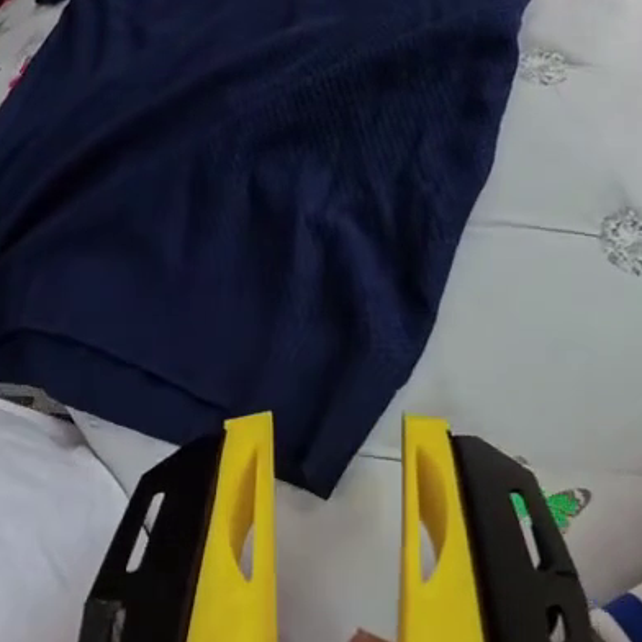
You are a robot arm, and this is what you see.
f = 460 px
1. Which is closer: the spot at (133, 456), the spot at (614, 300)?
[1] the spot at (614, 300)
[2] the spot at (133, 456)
1
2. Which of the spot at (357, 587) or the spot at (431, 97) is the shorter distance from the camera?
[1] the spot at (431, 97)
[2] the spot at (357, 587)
2
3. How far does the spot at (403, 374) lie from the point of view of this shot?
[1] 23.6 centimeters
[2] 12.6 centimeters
1
